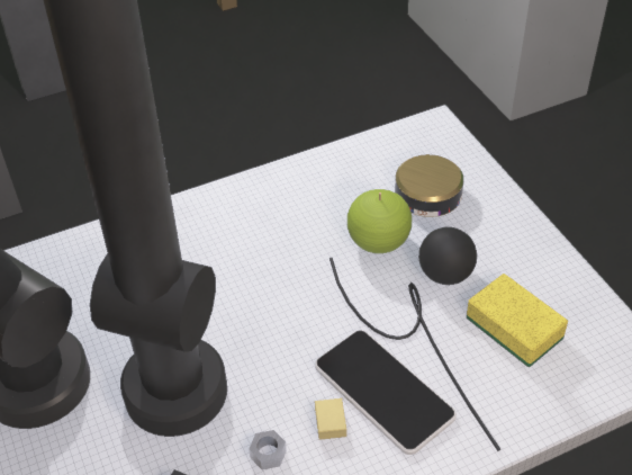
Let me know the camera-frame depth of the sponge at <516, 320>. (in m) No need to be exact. 1.02 meters
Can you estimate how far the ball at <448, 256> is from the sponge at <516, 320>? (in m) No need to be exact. 0.10 meters
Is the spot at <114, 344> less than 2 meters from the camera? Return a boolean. true
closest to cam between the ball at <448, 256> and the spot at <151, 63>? the ball at <448, 256>
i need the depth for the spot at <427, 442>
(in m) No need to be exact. 0.96 meters
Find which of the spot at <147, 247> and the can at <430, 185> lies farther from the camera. the can at <430, 185>
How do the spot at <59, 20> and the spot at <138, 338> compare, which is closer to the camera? the spot at <59, 20>
